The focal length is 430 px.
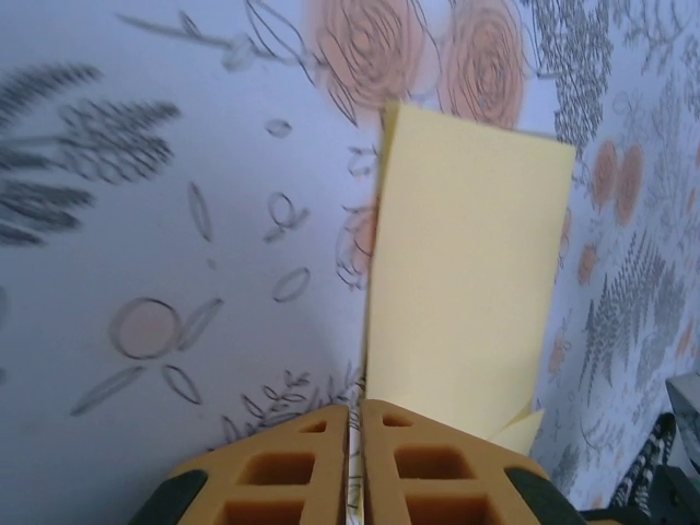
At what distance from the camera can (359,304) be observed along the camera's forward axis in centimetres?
9.2

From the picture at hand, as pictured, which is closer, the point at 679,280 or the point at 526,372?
the point at 526,372

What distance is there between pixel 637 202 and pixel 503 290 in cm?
14.6

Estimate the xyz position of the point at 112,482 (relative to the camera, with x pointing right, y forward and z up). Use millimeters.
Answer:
(-34, 63, -32)

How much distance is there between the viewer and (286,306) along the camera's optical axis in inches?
3.11

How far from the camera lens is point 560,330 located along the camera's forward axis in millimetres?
183

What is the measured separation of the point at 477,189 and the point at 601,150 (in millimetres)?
96

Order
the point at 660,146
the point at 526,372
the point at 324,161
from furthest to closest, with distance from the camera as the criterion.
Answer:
the point at 660,146 → the point at 526,372 → the point at 324,161

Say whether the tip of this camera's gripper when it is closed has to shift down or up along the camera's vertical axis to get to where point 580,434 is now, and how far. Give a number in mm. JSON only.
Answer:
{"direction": "down", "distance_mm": 61}

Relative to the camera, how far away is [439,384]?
122mm

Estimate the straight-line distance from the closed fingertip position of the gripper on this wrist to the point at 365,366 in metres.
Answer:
0.012

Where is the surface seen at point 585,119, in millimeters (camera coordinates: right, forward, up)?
(90, 160, 53)

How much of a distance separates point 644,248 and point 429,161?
229 mm

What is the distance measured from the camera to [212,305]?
2.71 inches

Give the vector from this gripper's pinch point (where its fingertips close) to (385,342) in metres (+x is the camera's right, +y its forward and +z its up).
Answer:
(0.008, 0.008, 0.016)

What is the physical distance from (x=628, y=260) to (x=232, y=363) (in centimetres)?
24.4

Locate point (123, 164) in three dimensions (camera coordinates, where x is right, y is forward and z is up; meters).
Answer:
(-0.029, 0.056, 0.013)

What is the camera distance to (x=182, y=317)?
0.216 feet

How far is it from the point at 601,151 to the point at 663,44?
8.4 centimetres

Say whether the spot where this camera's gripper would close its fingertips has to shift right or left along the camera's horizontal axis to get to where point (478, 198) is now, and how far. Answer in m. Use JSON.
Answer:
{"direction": "right", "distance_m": 0.034}

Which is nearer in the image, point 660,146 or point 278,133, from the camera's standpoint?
point 278,133

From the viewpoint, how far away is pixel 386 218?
0.093m

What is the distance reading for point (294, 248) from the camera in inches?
3.07

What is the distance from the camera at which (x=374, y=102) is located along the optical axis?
85 millimetres

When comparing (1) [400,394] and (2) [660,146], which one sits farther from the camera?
(2) [660,146]

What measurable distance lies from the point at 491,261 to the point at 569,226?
0.060m

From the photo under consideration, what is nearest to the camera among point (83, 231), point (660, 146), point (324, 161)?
point (83, 231)
